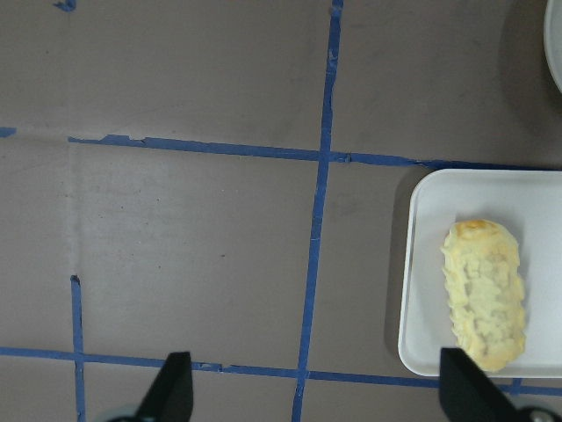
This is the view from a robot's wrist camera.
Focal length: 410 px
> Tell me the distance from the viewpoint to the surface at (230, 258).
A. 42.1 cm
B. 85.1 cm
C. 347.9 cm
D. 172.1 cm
A.
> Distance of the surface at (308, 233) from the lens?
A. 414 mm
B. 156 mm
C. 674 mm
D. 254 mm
A.
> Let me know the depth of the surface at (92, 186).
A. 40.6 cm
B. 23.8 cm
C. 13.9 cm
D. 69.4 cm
A.
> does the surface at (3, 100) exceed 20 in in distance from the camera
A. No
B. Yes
A.
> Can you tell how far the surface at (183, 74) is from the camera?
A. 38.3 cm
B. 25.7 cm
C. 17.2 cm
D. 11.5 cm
A.
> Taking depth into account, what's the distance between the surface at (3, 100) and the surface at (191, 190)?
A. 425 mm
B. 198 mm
B.
